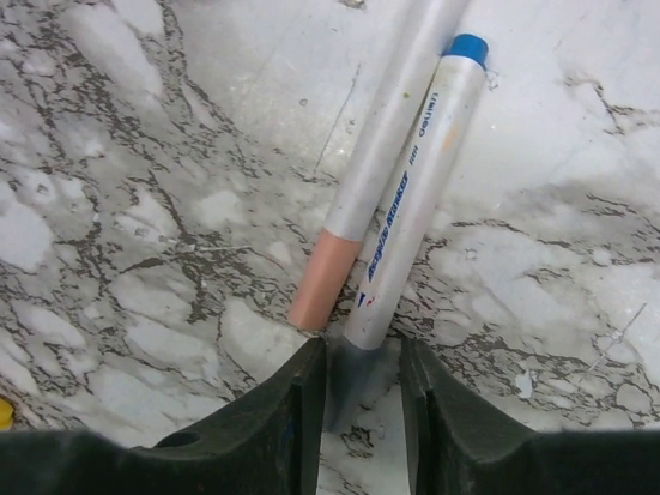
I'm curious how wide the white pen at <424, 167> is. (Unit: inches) around 0.5 inches
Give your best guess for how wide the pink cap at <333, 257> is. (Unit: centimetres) around 1.2 centimetres
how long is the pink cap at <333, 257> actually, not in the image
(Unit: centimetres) around 3.0 centimetres
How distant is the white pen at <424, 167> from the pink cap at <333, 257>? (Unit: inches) around 1.4 inches
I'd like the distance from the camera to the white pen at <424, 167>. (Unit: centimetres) around 13.4 centimetres
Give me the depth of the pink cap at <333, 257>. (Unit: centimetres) around 13.8 centimetres
